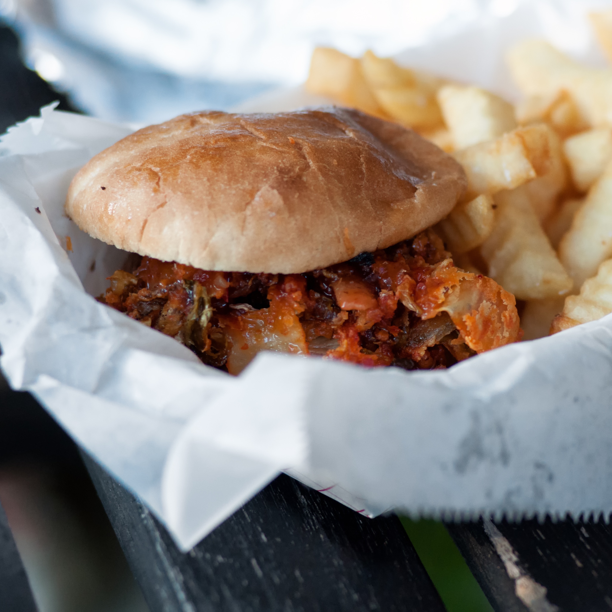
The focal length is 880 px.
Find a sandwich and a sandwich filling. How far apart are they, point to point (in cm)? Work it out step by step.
Sandwich: pixel (290, 240), depth ≈ 20.3 cm
Sandwich filling: pixel (326, 307), depth ≈ 22.5 cm
Offset across the image ≈ 1.7 cm
Depth offset = 22.5 - 20.3 = 2.2 cm
Distance = √(offset across the image² + depth offset²) = √(1.7² + 2.2²) = 2.8 cm
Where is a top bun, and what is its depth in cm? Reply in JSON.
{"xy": [265, 190], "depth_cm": 20.5}
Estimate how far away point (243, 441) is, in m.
0.166
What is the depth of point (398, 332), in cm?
22.8
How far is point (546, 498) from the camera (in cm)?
18.9
